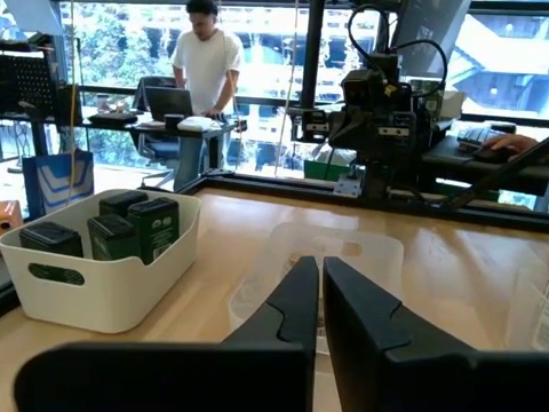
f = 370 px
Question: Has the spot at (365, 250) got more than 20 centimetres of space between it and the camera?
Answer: Yep

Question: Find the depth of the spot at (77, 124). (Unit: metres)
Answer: In this image, the depth of the spot at (77, 124) is roughly 2.360 metres.

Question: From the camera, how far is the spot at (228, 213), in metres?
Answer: The z-distance from the camera to the spot at (228, 213) is 0.679 metres.

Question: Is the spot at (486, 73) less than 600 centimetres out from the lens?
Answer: Yep

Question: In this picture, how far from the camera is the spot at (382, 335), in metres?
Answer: The camera sees the spot at (382, 335) at a depth of 0.062 metres.

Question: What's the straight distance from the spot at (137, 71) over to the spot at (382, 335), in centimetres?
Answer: The segment joining the spot at (137, 71) and the spot at (382, 335) has a length of 362.5 centimetres.

